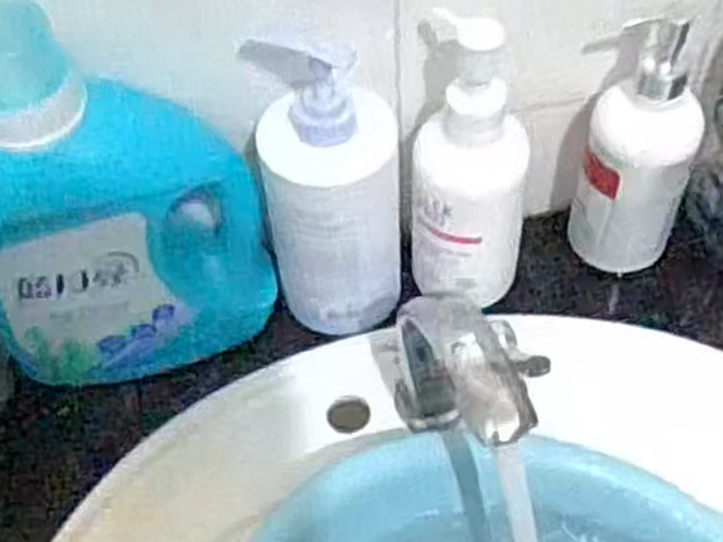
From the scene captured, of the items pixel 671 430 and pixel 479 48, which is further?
pixel 671 430

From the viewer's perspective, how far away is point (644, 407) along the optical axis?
25.72 inches

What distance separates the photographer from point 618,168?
61.7 cm

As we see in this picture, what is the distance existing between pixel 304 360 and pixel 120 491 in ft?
0.464

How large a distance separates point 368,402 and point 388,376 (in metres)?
0.022

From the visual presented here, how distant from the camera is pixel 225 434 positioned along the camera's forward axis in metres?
0.612

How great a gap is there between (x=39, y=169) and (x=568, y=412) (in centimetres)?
37.4

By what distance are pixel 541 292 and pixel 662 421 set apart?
14.1 cm

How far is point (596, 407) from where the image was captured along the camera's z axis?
0.658m

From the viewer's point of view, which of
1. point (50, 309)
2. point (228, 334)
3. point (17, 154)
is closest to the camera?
point (17, 154)

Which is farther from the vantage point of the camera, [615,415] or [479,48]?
[615,415]

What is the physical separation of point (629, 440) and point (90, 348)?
1.173 ft

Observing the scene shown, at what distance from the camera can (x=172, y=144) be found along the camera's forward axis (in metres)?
0.554

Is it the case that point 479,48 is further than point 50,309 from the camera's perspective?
No

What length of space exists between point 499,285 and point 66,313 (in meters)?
0.282

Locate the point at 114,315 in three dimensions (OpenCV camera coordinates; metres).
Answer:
(-0.153, 0.027, 0.600)

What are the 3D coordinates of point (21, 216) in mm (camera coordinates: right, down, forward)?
(-186, -30, 529)

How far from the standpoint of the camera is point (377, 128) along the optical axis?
55.5cm

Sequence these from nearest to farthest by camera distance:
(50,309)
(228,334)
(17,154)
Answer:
(17,154)
(50,309)
(228,334)

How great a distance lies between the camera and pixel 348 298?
631 mm

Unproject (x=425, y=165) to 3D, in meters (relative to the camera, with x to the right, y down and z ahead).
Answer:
(0.039, -0.064, 0.593)

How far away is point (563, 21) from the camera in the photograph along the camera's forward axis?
1.958 feet

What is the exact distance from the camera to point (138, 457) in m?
0.596
